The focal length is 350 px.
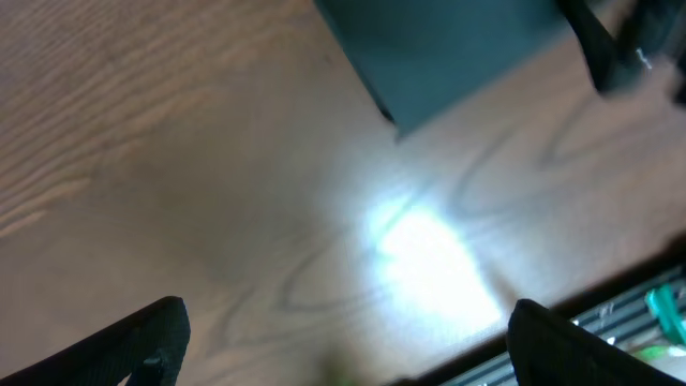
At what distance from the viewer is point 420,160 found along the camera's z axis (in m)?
0.332

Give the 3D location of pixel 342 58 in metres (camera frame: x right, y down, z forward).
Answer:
(-0.003, -0.119, 0.306)

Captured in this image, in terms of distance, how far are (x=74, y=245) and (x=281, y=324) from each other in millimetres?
231

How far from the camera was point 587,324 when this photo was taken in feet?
1.194

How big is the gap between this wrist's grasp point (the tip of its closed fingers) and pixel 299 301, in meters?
0.297

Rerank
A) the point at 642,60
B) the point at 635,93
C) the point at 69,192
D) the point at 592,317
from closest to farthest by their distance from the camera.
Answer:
the point at 642,60
the point at 635,93
the point at 69,192
the point at 592,317

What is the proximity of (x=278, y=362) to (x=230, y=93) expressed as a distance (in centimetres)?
29.8

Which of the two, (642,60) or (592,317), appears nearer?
(642,60)

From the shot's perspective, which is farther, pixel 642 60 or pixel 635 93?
pixel 635 93

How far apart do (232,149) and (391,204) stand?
162mm

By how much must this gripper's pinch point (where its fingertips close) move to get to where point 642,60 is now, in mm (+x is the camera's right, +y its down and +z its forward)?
(142, -97, 68)

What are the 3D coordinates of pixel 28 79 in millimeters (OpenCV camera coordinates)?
(-287, -103, 312)

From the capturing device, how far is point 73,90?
1.030 feet

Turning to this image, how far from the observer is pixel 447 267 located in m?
0.364

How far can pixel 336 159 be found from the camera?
332mm

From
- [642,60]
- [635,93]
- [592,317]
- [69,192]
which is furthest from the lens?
[592,317]

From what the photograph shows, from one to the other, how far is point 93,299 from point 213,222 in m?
0.168

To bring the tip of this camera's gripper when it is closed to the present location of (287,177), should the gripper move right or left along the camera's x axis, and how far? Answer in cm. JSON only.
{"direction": "left", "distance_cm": 5.5}

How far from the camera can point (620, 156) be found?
330 millimetres

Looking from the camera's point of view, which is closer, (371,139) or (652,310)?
(371,139)

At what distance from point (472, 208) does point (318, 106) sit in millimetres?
179

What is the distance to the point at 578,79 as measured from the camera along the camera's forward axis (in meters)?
0.311

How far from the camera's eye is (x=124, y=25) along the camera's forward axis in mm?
299

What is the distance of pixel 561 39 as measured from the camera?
0.300m

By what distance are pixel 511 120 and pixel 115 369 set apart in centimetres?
33.8

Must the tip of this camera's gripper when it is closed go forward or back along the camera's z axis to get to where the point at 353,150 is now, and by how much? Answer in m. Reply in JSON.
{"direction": "forward", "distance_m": 0.234}

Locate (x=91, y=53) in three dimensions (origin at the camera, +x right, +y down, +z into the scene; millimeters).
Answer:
(-225, -124, 305)
